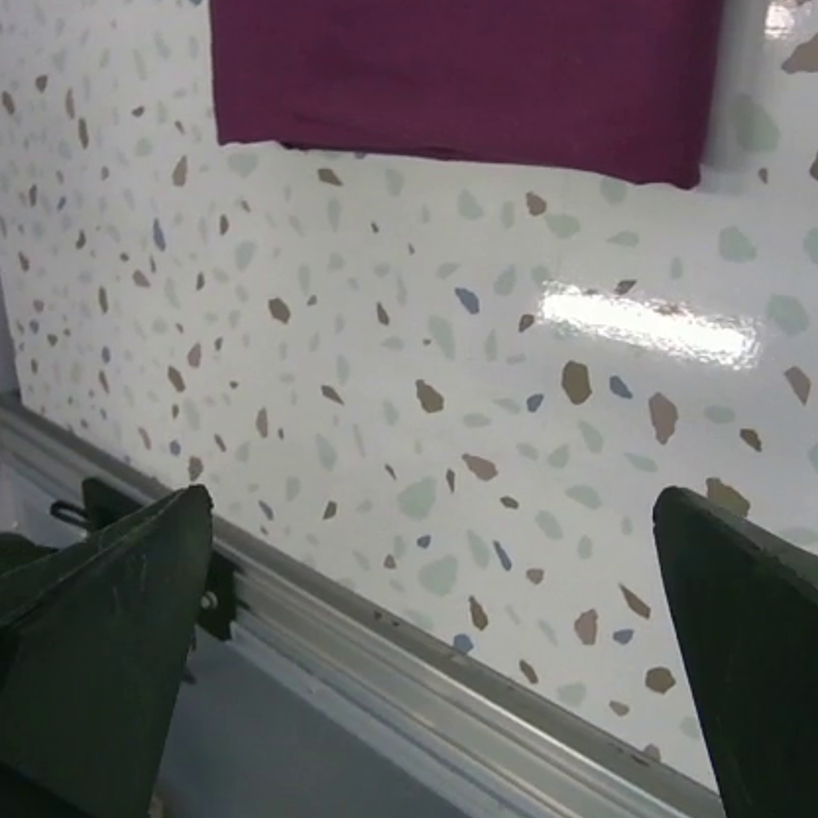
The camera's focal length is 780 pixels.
How long is a straight line from the fingertips to the cloth at pixel (500,40), in m?
about 0.201 meters
